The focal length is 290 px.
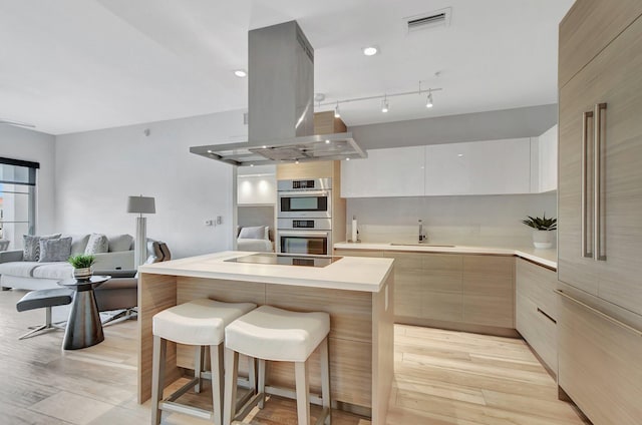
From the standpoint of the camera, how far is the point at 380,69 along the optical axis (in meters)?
2.69

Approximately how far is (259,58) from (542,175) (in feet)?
9.86

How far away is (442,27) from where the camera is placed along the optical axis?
2080 mm

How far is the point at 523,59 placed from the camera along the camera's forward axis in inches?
97.1

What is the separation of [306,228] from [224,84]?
1.88m

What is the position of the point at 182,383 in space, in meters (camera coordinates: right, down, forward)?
(-1.03, 1.26, 2.16)

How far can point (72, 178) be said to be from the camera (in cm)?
551

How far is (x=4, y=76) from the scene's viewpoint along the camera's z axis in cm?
315

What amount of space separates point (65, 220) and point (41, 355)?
399cm

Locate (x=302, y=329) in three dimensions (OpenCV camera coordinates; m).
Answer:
(-0.09, 0.59, 1.49)

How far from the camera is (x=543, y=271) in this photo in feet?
7.75

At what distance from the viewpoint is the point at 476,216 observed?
12.0ft

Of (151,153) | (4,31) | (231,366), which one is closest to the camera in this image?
(231,366)

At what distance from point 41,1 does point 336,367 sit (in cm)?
316

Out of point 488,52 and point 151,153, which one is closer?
point 488,52

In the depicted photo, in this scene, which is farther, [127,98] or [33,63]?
[127,98]

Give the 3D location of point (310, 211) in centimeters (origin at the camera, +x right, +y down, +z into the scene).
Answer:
(-13, -1, 374)

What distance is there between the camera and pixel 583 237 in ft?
5.39

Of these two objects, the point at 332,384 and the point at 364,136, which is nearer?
the point at 332,384

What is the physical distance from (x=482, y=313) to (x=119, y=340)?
3643 millimetres

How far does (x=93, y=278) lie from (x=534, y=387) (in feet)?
13.2

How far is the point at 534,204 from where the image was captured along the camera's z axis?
136 inches

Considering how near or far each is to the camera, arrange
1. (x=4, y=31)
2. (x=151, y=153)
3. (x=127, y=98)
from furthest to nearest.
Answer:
(x=151, y=153), (x=127, y=98), (x=4, y=31)
